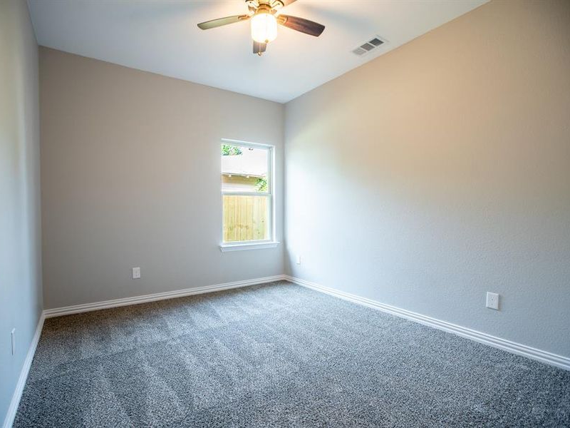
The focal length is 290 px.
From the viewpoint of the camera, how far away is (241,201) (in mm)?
4069

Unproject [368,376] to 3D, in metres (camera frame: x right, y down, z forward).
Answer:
(0.53, 1.03, 1.88)

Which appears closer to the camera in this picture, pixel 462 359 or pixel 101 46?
pixel 462 359

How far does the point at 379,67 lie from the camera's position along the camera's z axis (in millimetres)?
3042

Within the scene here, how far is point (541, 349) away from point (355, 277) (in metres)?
1.61

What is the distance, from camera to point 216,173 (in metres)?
3.77

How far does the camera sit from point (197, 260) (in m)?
3.63

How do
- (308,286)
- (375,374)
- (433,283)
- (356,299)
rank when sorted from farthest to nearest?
1. (308,286)
2. (356,299)
3. (433,283)
4. (375,374)

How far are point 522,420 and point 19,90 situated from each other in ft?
11.5

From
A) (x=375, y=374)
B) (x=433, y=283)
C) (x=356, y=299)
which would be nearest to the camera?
(x=375, y=374)

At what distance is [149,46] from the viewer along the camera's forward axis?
9.16 feet

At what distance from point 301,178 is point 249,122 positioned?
3.47ft

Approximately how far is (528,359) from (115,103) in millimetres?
4284

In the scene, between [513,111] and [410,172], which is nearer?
[513,111]

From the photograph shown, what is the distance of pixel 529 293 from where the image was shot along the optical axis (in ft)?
6.97

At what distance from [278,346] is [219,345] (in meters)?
0.46

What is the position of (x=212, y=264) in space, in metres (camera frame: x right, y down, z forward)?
(-0.94, 0.64, 3.74)

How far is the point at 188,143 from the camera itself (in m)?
3.54

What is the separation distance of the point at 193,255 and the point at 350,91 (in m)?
2.69

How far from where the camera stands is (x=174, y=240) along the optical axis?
3.48 m

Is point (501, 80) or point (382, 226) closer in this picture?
point (501, 80)

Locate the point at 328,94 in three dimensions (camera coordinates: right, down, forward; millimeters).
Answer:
(528, -1481, 3641)

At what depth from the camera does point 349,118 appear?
338cm
